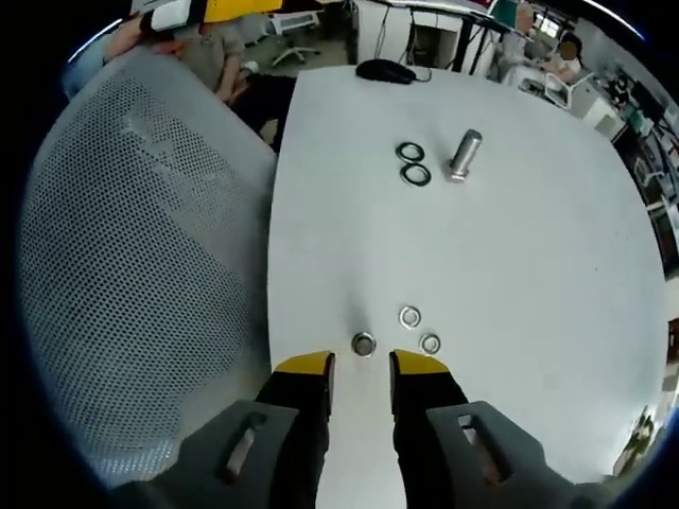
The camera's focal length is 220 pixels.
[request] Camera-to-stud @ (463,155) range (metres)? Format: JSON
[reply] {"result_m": 0.196}
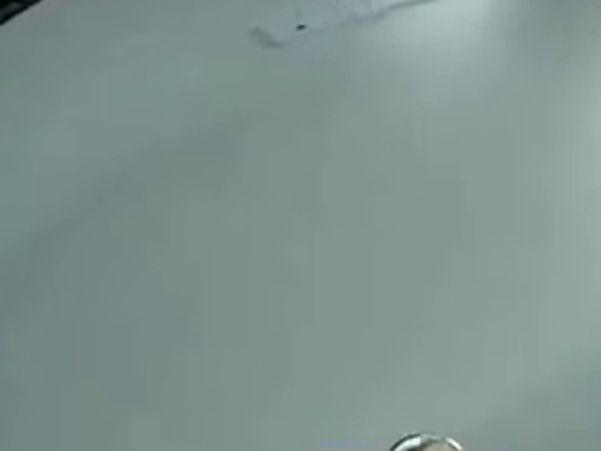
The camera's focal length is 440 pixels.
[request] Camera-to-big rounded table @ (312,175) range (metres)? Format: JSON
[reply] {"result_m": 0.295}
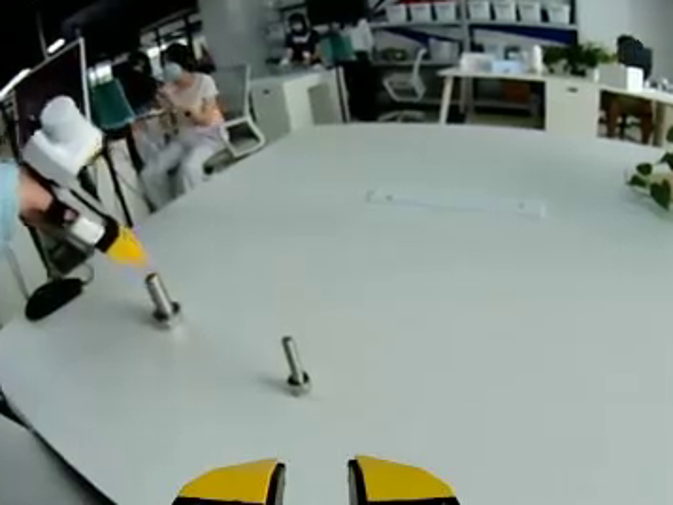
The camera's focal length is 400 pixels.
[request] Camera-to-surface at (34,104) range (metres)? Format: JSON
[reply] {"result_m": 0.713}
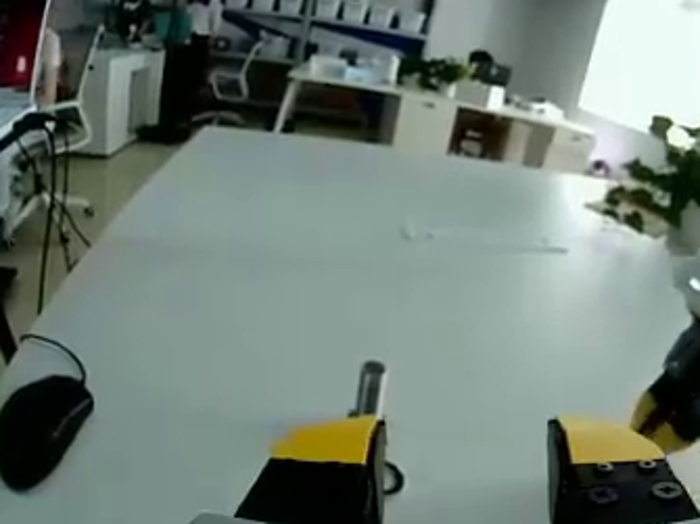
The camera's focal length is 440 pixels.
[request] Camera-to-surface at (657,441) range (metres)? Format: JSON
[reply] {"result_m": 0.235}
